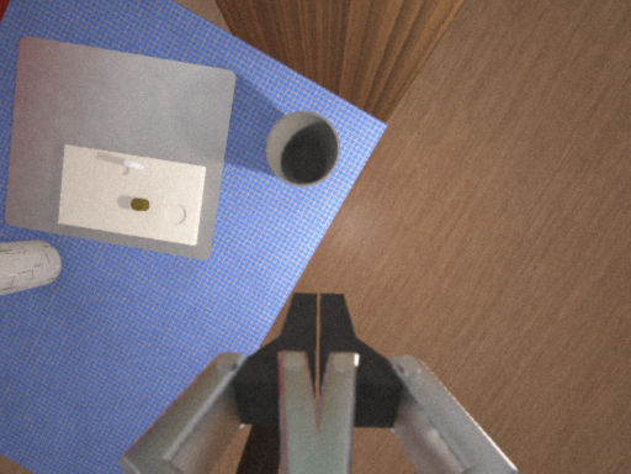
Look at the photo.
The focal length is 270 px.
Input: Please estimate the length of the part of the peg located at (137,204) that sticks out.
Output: 1.5 cm
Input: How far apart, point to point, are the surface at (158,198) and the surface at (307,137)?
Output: 24.7 cm
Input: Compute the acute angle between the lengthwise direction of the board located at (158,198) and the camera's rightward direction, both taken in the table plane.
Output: 9 deg
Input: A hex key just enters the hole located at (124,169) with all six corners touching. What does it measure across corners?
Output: 1.6 cm
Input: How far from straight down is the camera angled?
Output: 5 deg
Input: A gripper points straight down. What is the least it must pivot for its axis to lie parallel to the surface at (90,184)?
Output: 90 deg
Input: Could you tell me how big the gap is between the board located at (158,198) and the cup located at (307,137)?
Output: 12.4 cm
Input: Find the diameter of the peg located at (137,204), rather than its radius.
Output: 2.0 cm
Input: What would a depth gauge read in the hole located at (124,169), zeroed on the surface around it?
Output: 0.5 cm
